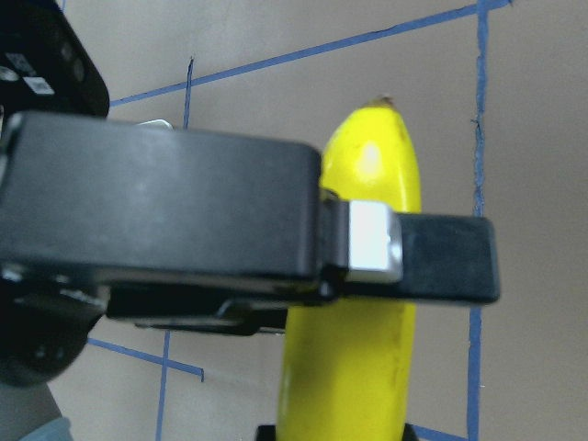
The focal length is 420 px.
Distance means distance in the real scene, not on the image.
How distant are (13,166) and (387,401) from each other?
3.82 inches

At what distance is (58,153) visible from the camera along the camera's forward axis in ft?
0.227

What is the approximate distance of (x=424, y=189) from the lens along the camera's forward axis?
41.1 centimetres

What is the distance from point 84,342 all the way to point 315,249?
0.085 metres

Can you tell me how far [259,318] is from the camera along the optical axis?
0.128 meters

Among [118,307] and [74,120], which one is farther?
[118,307]

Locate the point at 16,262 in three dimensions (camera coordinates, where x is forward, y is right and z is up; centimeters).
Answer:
(6.5, -4.3, -0.7)

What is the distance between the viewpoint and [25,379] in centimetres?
10.8

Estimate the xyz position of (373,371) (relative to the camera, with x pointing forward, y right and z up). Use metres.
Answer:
(0.108, 0.020, -0.039)

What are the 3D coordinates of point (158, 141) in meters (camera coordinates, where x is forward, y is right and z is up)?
(0.071, -0.023, 0.013)

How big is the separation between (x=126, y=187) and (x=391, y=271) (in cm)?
5.1

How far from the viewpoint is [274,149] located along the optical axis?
7.3cm

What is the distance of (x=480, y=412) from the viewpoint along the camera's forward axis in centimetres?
36.3

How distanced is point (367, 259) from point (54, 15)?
0.383 ft

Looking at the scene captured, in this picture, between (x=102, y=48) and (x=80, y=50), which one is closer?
(x=80, y=50)

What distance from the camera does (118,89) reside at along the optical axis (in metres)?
0.720

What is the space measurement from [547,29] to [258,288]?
0.406 m

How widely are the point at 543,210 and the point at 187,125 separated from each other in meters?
0.463

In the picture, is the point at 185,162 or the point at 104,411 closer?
the point at 185,162

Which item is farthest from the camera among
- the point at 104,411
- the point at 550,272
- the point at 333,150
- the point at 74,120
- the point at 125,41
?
the point at 125,41

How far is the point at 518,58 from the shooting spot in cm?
37.5

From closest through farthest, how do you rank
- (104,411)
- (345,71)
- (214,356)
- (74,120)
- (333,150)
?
(74,120) < (333,150) < (345,71) < (214,356) < (104,411)

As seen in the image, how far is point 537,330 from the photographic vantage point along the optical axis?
345 millimetres
